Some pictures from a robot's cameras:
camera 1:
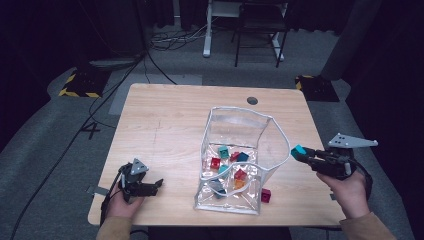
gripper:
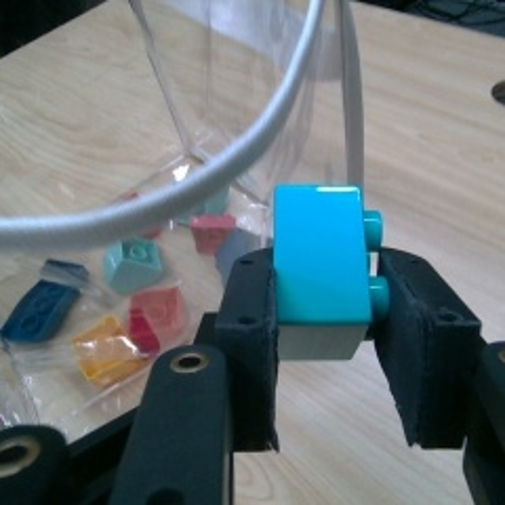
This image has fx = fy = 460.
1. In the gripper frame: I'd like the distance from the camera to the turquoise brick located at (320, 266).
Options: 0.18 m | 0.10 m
0.10 m
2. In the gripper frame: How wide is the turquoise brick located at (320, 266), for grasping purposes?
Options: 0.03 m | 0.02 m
0.02 m
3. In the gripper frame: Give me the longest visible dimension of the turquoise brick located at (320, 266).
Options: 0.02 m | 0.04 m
0.04 m
